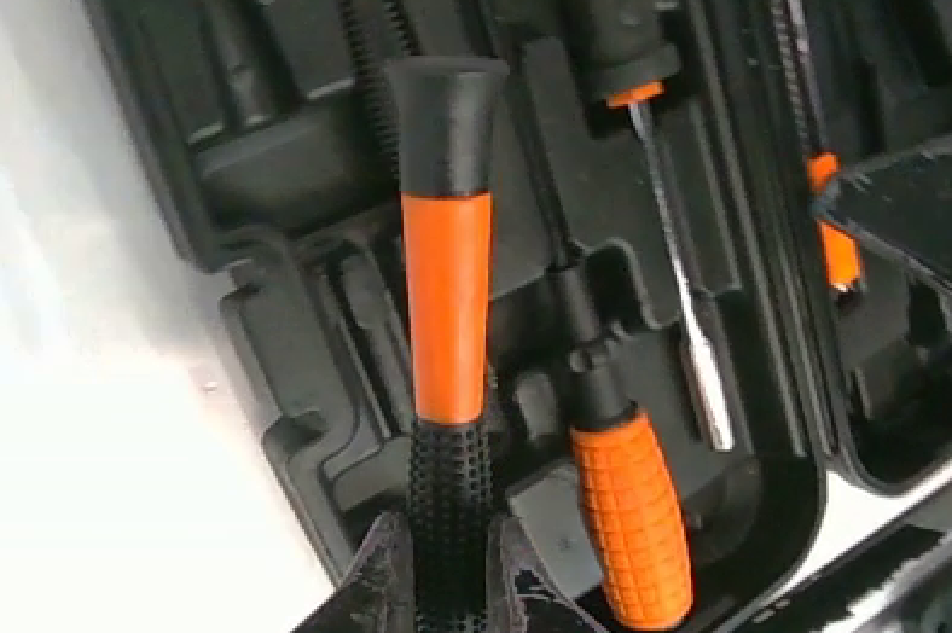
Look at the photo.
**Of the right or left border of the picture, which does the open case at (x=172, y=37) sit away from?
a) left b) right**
b) right

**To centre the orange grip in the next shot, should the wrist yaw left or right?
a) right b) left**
a) right

